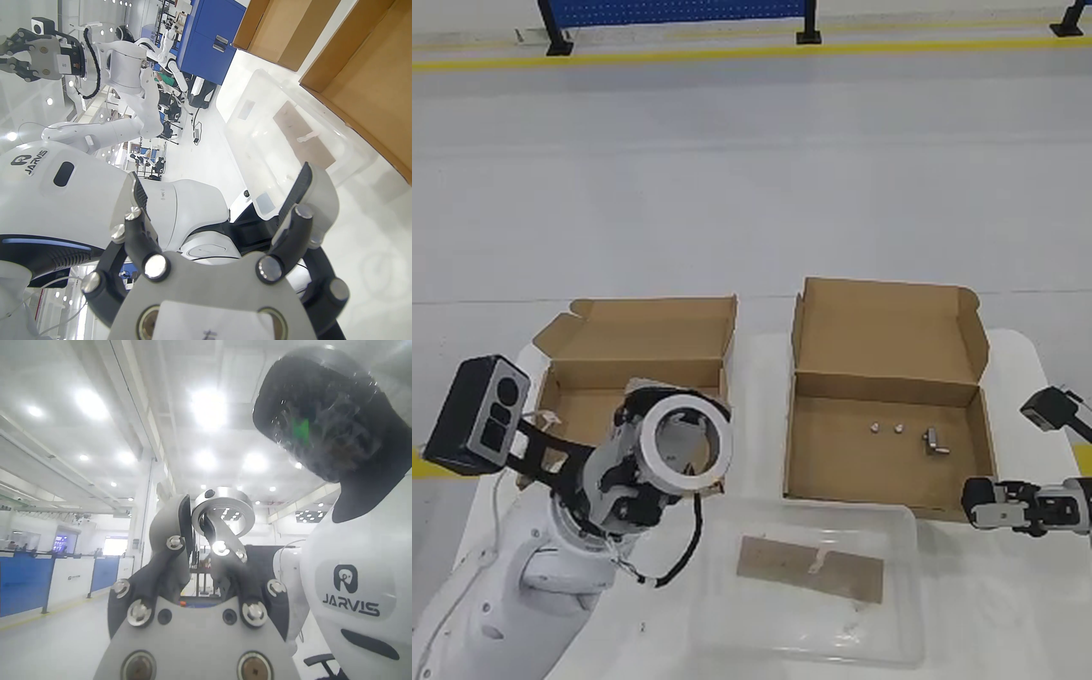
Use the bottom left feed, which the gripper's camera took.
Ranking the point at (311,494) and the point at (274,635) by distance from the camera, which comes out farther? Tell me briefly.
The point at (311,494).
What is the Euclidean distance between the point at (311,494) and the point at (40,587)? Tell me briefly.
Estimated: 925cm.
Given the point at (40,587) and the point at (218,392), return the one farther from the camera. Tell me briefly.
The point at (218,392) sits farther back.
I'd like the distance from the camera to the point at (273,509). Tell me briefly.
Depth: 804cm.
